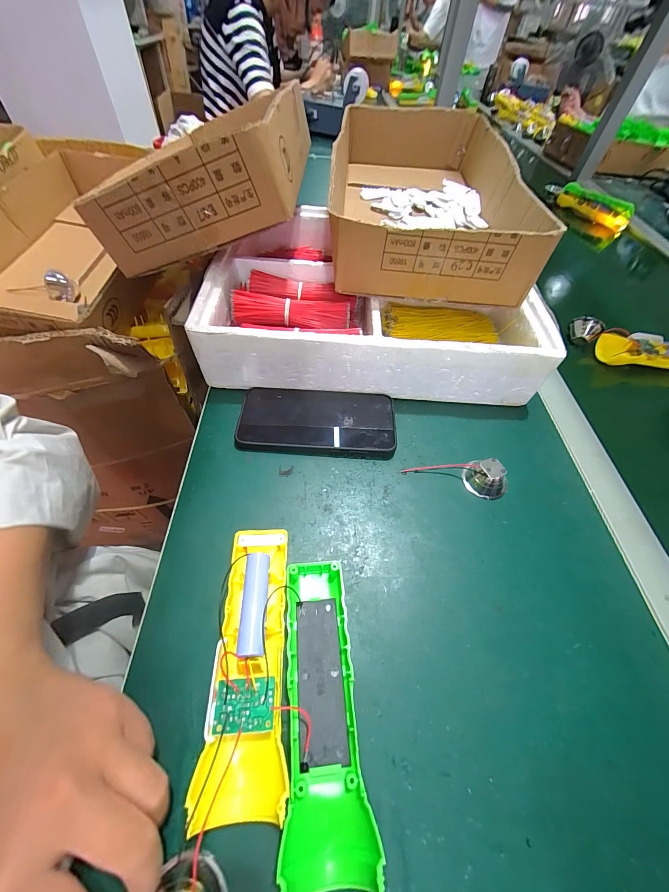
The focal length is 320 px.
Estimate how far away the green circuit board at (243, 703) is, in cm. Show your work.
Edges: (212, 705), (274, 705)
Actual size across the view ≈ 3.7 cm
Apparent size = 274 - 212 = 62 px
Distance = focal length · actual size / apparent size = 320 · 3.7 / 62 = 19.1 cm
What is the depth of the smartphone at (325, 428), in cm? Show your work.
Edges: (238, 417), (396, 428)
Actual size across the view ≈ 17.1 cm
Apparent size = √((396 - 238)² + (428 - 417)²) = 158 px
Distance = focal length · actual size / apparent size = 320 · 17.1 / 158 = 34.6 cm
